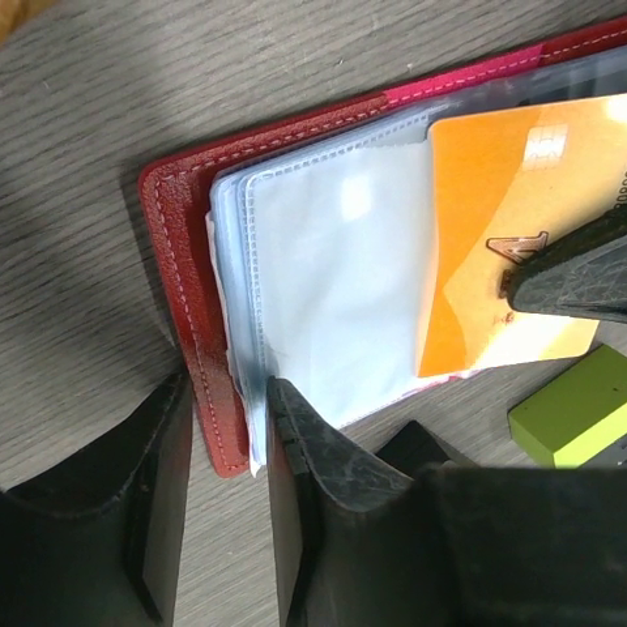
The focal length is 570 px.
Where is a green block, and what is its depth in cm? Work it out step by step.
Position in the image: (598, 401)
Opposite edges: (561, 375), (610, 443)
Size in the image = sqrt((610 - 561)^2 + (443 - 375)^2) = 84 px
Actual size ≈ 3.2 cm
Depth = focal length * actual size / size in the image = 570 * 3.2 / 84 = 21.7 cm
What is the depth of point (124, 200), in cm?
11.6
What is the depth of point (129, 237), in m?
0.122
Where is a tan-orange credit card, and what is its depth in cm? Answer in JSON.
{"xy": [541, 163], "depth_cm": 13.2}
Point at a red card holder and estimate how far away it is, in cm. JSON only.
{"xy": [175, 182], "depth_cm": 11.6}
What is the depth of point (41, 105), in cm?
10.0
